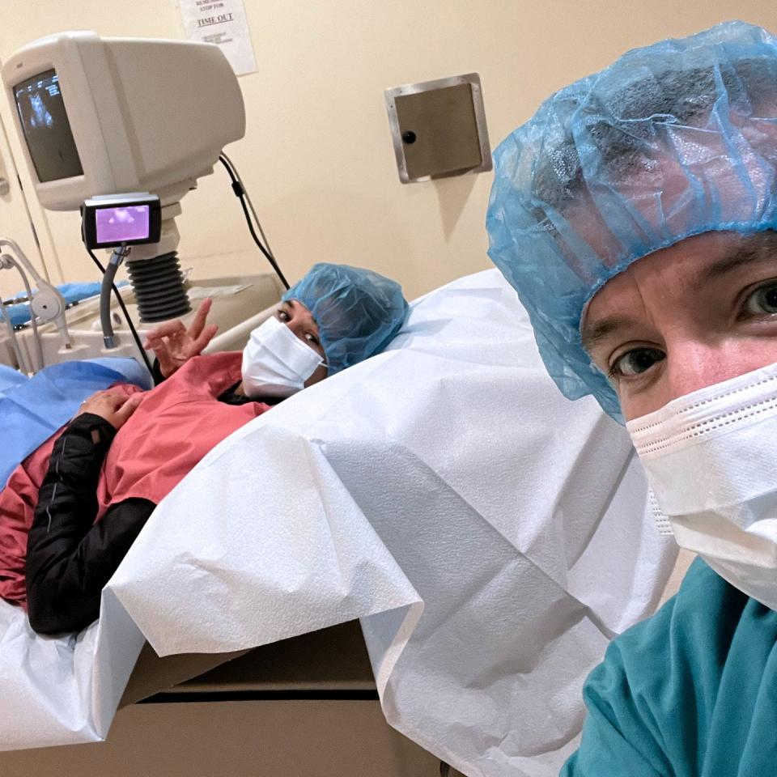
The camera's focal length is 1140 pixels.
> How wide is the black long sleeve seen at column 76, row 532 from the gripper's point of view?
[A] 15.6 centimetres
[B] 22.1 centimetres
[A]
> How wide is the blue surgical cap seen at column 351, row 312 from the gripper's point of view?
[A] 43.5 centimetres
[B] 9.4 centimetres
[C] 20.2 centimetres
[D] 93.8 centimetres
[C]
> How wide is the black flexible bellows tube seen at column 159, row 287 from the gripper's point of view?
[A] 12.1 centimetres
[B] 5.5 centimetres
[A]
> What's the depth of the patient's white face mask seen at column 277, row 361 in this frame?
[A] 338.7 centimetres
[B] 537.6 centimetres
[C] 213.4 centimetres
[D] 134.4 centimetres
[C]
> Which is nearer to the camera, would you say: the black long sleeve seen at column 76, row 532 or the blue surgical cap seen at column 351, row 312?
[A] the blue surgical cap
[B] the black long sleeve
[B]
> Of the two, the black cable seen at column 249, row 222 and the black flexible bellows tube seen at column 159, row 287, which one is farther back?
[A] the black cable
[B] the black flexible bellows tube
[A]
